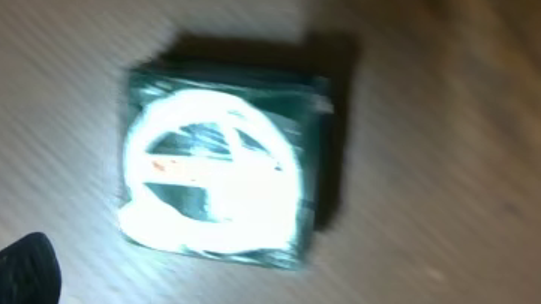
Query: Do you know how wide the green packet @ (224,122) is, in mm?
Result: Approximately 63 millimeters
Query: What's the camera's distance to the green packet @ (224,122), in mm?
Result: Approximately 149 millimeters
